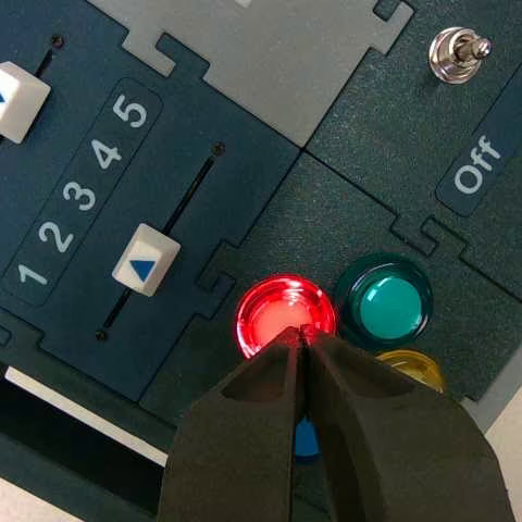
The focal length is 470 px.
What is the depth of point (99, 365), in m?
0.154
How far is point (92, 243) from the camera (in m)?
0.147
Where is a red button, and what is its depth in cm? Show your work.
Position in the image: (284, 303)
Endpoints: (236, 325), (328, 297)
Apparent size = sqrt((328 - 236)**2 + (325 - 297)**2) = 96 px
Actual size ~ 3.1 cm
Depth = focal length * actual size / apparent size = 470 * 3.1 / 96 = 15.2 cm
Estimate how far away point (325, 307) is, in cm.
15.2
